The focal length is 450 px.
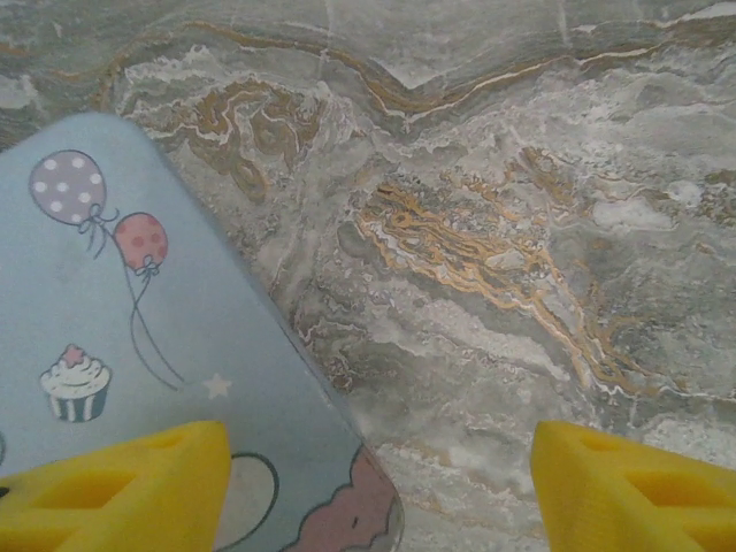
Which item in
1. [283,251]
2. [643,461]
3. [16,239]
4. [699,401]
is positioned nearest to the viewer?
[643,461]

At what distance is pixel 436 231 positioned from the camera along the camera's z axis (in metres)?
0.190

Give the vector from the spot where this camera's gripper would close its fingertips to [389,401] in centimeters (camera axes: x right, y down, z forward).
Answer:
(0.5, 1.6, 9.0)

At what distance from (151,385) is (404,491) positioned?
4.71 inches

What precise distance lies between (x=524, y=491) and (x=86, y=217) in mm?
187

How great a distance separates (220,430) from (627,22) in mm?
242

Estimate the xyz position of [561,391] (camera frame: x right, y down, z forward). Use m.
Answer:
(0.081, 0.049, 0.193)

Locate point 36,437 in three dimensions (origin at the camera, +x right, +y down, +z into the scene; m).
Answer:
(-0.073, 0.035, 0.097)

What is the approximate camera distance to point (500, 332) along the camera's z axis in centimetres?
19.1

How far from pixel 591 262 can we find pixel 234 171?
0.517ft

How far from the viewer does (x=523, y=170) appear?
0.646 feet

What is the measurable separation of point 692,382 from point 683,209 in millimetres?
79

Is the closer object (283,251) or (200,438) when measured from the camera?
(200,438)

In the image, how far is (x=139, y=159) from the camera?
0.338 feet

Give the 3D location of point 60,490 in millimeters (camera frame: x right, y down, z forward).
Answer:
(-46, 32, 66)

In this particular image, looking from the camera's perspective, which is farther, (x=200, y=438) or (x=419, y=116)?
(x=419, y=116)

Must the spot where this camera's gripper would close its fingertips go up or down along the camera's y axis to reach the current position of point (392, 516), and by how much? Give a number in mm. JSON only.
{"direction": "down", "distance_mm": 23}

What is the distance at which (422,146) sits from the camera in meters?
0.191

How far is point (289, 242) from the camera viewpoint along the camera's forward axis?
0.182 metres

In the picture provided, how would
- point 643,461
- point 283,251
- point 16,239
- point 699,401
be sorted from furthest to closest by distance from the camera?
1. point 699,401
2. point 283,251
3. point 16,239
4. point 643,461

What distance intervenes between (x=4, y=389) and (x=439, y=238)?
148 mm

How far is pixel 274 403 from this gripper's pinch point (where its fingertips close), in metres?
0.028

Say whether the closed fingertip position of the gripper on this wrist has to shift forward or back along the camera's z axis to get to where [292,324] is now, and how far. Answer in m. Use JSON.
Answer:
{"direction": "forward", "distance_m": 0.087}

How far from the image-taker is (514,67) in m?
0.199

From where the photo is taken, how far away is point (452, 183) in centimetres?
19.2

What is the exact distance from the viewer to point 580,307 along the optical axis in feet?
0.645

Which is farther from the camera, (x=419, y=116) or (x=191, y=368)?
(x=419, y=116)
